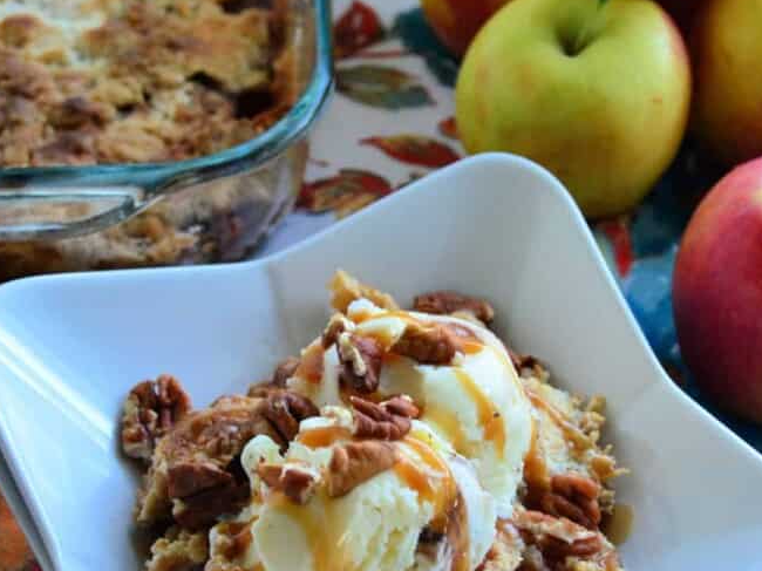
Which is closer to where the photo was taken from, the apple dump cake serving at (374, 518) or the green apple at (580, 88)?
the apple dump cake serving
